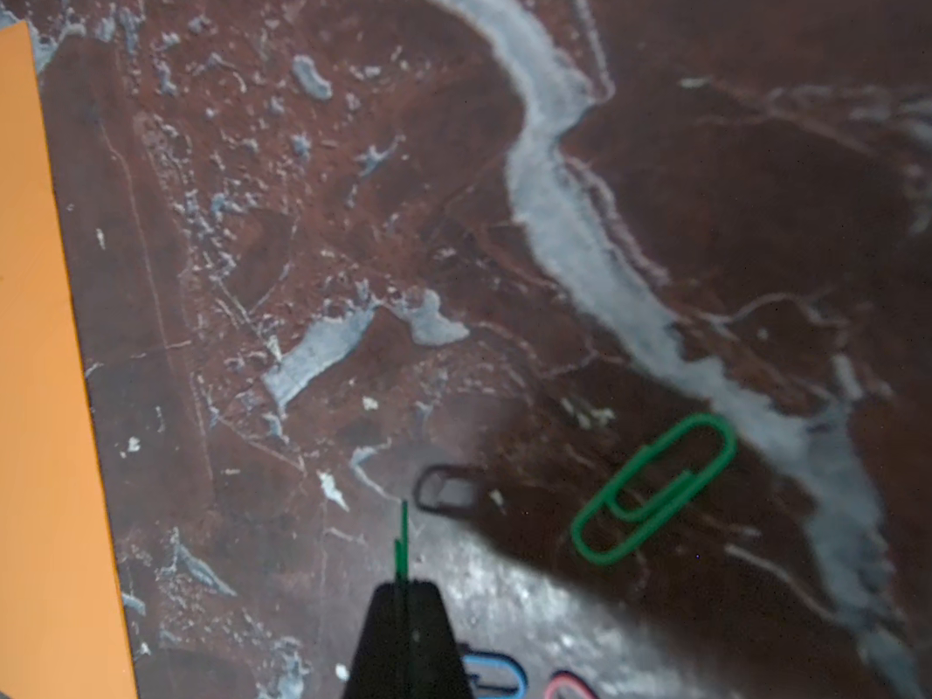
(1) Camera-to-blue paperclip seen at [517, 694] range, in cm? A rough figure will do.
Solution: 11
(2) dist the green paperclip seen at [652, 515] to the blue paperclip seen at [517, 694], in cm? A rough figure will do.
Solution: 4
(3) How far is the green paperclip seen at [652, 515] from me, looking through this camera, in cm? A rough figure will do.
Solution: 9
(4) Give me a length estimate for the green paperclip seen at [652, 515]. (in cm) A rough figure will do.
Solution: 3
